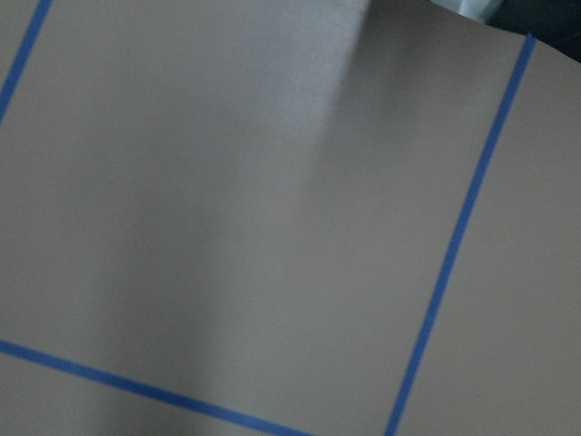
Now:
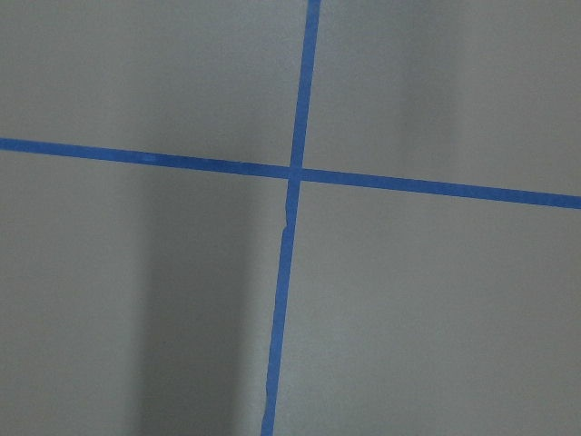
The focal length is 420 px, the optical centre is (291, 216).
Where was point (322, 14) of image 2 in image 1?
[433, 319]
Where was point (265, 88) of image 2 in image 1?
[369, 373]
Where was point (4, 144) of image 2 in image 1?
[100, 373]
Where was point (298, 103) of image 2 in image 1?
[395, 393]
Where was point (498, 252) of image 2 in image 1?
out of view
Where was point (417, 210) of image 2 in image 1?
out of view
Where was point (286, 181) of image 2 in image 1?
out of view
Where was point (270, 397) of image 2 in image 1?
out of view
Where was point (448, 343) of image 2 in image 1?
out of view
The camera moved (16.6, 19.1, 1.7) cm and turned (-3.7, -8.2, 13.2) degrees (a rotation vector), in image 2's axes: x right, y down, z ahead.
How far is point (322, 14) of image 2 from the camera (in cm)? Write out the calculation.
Same point in image 1: (433, 319)
Lens distortion: small
Without the rotation = (433, 319) rotated by (3.7, 8.2, -13.2) degrees = (520, 253)
Parallax in y = 253 - 14 = 239 px
Pixels from centre = 253 - 216 = 37 px
Depth = (focal length * move down - pixels from centre * move ahead) / parallax = (420 * 19.1 - 37 * 1.7) / 239 = (8022 - 62.9) / 239 = 7959.1 / 239 = 33.3 cm
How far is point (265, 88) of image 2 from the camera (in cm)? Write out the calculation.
Same point in image 1: (369, 373)
Lens distortion: small
Without the rotation = (369, 373) rotated by (3.7, 8.2, -13.2) degrees = (463, 320)
Parallax in y = 320 - 88 = 232 px
Pixels from centre = 320 - 216 = 104 px
Depth = (focal length * move down - pixels from centre * move ahead) / parallax = (420 * 19.1 - 104 * 1.7) / 232 = (8022 - 176.8) / 232 = 7845.2 / 232 = 33.8 cm
